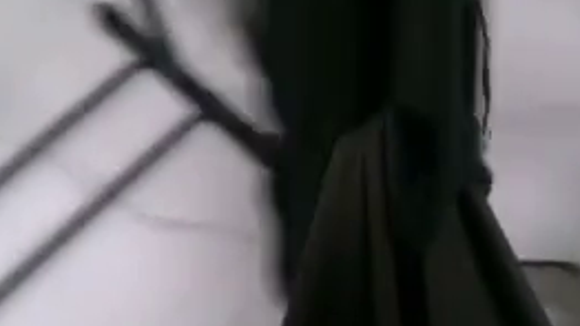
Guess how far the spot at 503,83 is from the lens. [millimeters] 1062
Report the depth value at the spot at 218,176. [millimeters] 1026
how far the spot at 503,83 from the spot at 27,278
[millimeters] 730
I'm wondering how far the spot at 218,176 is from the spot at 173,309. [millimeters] 196
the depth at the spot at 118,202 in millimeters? 1019
